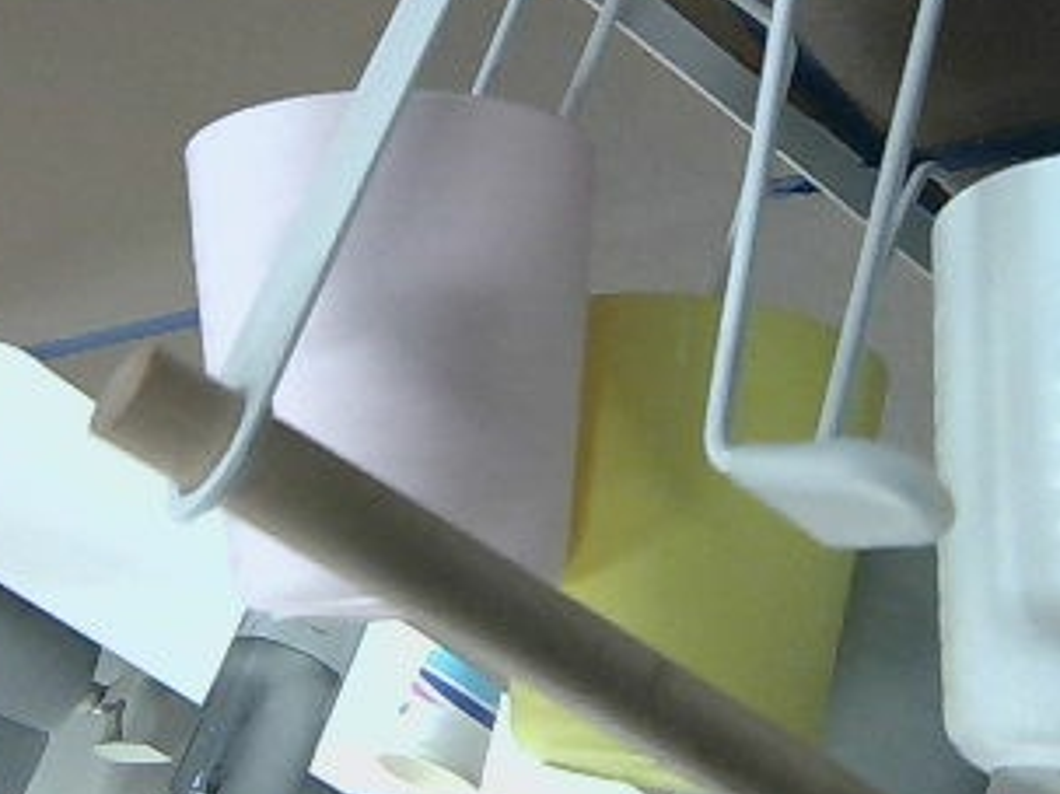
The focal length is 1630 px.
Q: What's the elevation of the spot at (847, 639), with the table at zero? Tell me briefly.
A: Its height is 11.9 centimeters.
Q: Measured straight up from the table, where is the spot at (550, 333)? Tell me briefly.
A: It's 10.9 centimeters up.
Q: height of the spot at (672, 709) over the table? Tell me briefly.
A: It's 16.9 centimeters up.
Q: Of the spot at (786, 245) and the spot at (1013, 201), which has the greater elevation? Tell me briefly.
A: The spot at (1013, 201) is higher.
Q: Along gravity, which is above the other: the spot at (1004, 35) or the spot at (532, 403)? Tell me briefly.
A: It's the spot at (532, 403).
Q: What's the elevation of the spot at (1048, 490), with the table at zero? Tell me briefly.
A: Its height is 13.2 centimeters.
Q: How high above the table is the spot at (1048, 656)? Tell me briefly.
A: Its height is 15.3 centimeters.
